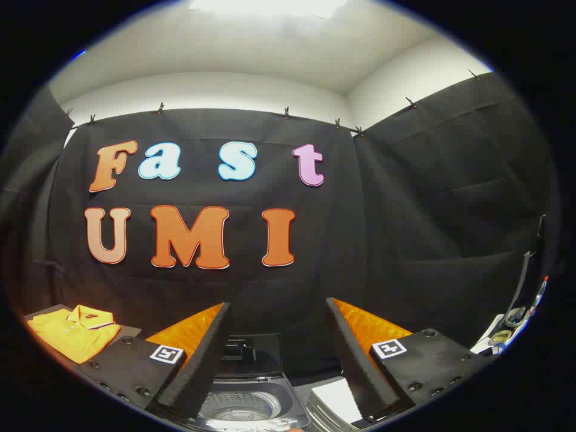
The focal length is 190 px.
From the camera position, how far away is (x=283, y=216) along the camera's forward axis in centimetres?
94.4

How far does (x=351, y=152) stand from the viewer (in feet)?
3.898

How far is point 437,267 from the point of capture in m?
0.689

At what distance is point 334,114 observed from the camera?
1625 millimetres

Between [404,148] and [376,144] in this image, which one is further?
[376,144]

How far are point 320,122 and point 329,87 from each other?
1.113 metres

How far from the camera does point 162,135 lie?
0.789m

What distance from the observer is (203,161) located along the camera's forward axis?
2.794 ft

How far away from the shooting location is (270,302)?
34.12 inches

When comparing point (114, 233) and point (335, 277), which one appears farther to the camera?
point (335, 277)

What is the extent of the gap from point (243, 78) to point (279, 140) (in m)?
1.149

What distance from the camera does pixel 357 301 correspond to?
102.8 centimetres

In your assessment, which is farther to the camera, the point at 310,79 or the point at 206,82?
the point at 310,79

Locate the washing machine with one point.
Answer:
(241, 402)

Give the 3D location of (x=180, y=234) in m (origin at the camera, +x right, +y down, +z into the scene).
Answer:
(-0.477, 0.095, 0.761)

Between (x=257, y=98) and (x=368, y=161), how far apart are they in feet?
3.655

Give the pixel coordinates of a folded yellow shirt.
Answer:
[74, 332]

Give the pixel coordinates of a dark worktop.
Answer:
(128,329)

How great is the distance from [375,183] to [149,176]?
1.250 metres

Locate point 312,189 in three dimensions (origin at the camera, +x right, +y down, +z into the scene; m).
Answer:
(0.135, -0.165, 1.029)
